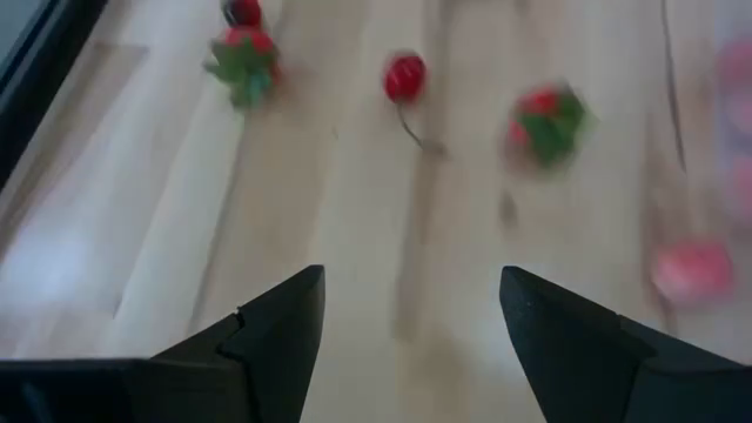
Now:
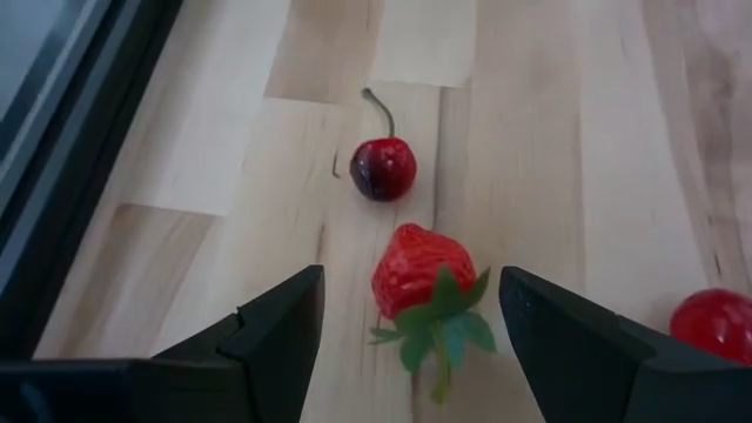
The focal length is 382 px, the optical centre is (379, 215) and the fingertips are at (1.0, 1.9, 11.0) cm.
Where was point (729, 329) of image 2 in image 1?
[402, 76]
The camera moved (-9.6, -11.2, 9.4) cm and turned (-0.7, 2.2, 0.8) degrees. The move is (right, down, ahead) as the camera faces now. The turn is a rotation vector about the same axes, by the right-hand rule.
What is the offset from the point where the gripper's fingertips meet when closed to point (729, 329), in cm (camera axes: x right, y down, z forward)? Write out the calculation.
In image 1: (402, 76)
Lens distortion: small
With the camera's turn undone = (402, 76) rotated by (0.7, -2.2, -0.8) degrees = (385, 71)
Disparity in x = 385 - 729 = -344 px
Pixels from centre = 385 - 379 = 6 px
Depth = (focal length * move right - pixels from centre * move ahead) / disparity = (382 * (-9.6) - 6 * 9.4) / (-344) = (-3667.2 - 56.4) / (-344) = -3723.6 / (-344) = 10.8 cm
Right of the camera = (x - centre x) * depth / focal length = (729 - 379) * 10.8 / 382 = 9.9 cm
Down from the camera = (y - centre y) * depth / focal length = (329 - 215) * 10.8 / 382 = 3.2 cm
Offset = (right, down, depth) - fingertips = (9.9, 3.2, 10.8) - (1.0, 1.9, 11.0) = (8.9, 1.3, -0.2) cm
If I closed now, would that point be between the fingertips? no
